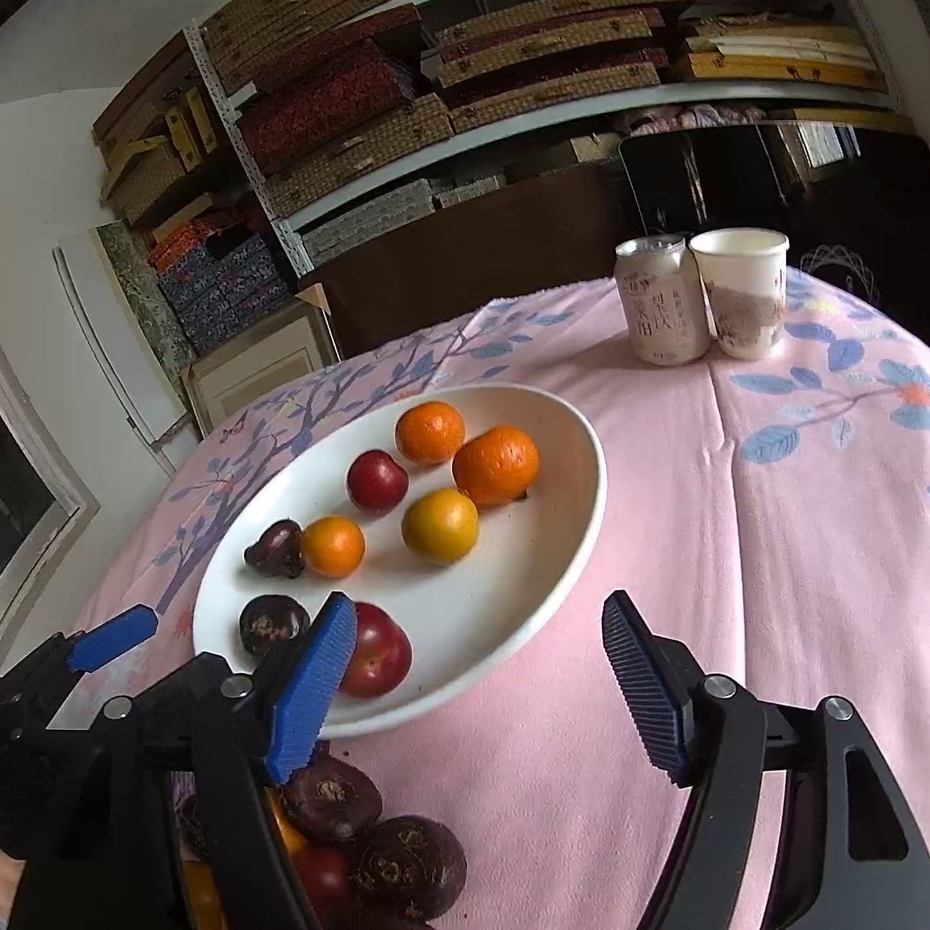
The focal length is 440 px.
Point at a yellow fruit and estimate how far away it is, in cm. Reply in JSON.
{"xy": [440, 525], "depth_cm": 21.1}
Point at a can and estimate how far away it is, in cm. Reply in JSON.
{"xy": [656, 271], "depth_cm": 26.1}
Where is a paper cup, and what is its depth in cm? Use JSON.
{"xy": [739, 262], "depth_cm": 22.0}
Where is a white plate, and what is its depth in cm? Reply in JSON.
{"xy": [471, 612], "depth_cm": 19.5}
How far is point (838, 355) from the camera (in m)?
0.220
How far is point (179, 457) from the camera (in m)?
1.302
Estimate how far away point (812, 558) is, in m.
0.146
